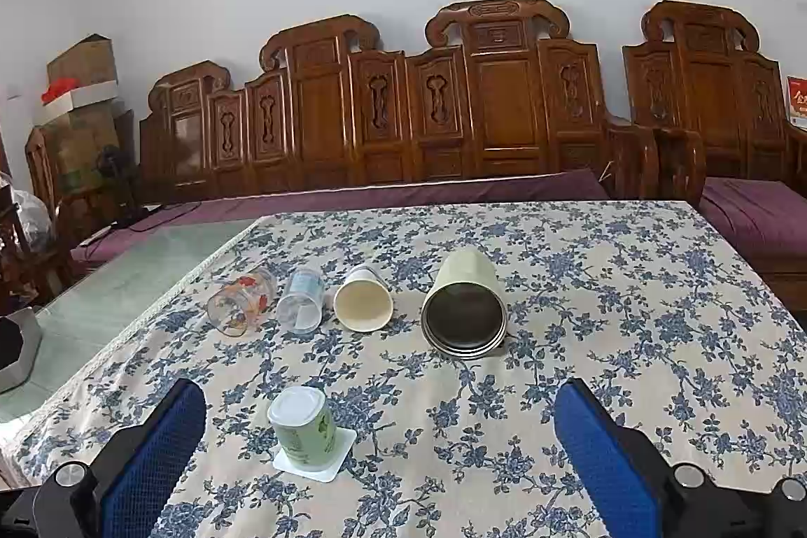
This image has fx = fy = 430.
**From the small cup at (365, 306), is the purple bench cushion at (730, 201) down or up in the frame?**
Up.

**Compared with 0.1 meters, is the small cup narrower?**
Yes.

**Horizontally, relative to the purple bench cushion at (730, 201), is the small cup left or right in the picture?**
Left.

**If the purple bench cushion at (730, 201) is the reference, is the small cup farther from the camera or closer?**
Closer.

